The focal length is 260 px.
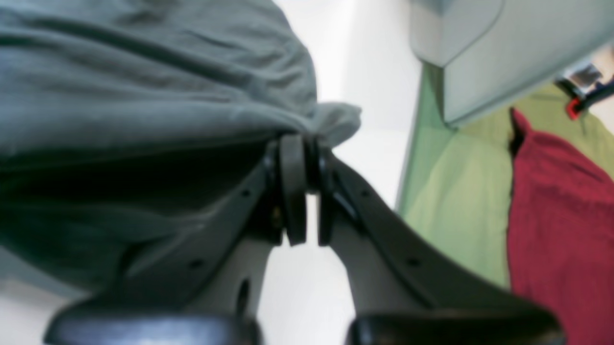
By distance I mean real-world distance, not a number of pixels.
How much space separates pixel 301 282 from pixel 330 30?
0.317 m

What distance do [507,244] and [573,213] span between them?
0.597ft

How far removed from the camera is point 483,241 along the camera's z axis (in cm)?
35.1

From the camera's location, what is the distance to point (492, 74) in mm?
325

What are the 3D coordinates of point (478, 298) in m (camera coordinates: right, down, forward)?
(0.032, 0.023, 0.048)

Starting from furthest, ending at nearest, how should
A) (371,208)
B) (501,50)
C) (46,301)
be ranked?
(501,50) > (46,301) > (371,208)

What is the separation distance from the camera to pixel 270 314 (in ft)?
0.780

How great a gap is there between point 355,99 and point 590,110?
603 millimetres

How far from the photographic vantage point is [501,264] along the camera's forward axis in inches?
13.85

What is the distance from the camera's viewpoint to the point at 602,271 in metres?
0.426

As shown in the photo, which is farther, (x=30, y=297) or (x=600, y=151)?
(x=600, y=151)

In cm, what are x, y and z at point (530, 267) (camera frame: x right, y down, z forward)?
(31.8, 13.5, 37.1)

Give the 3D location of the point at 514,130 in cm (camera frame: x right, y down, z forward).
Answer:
(34.8, -7.1, 43.9)

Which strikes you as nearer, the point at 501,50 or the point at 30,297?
the point at 30,297

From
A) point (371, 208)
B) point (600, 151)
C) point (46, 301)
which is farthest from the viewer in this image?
point (600, 151)

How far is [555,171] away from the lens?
1.442 ft

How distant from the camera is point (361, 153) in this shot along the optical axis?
31.9cm

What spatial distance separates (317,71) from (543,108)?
464mm

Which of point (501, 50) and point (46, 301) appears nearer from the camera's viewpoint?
point (46, 301)

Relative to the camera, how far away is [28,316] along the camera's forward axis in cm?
18.0

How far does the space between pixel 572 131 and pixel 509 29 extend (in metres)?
0.351

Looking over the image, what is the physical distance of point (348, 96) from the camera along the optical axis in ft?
1.099

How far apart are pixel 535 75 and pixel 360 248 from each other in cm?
33.1
